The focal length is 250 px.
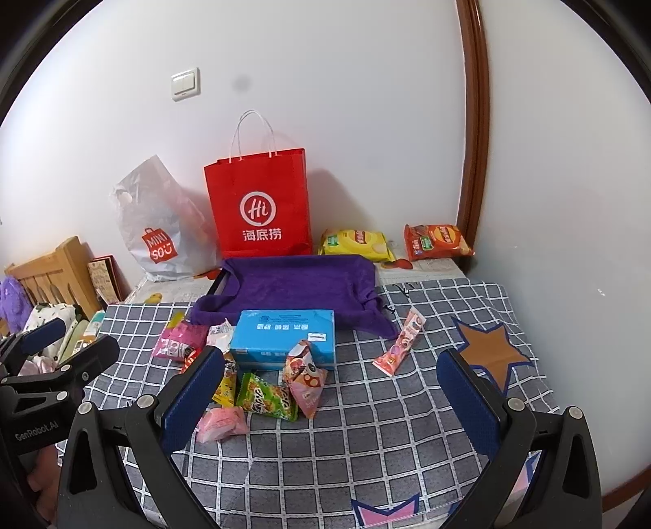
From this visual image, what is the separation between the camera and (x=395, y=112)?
1.777 feet

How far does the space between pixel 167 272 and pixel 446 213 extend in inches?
32.57

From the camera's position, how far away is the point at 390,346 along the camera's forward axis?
0.40 m

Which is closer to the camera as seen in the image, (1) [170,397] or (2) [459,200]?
(1) [170,397]

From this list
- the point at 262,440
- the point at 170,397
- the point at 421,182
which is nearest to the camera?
the point at 170,397

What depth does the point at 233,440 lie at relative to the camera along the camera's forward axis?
257 millimetres

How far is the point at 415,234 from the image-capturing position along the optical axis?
649 mm

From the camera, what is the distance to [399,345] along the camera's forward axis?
371 millimetres

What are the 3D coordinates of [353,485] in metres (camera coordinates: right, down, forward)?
(0.027, 0.245, 0.218)

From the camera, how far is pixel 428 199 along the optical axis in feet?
2.22

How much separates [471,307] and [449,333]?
108mm

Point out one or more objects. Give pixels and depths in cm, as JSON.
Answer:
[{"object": "pink stick", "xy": [401, 342], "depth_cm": 37.4}]

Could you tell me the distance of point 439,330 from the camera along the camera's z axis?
41.8 centimetres

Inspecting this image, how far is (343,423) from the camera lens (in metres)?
0.28

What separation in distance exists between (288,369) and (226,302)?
10.71 inches

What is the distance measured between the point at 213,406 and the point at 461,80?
0.94 m

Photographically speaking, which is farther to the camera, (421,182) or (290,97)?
(421,182)

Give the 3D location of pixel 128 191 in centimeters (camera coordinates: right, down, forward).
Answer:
(-44.0, -18.6, 39.0)
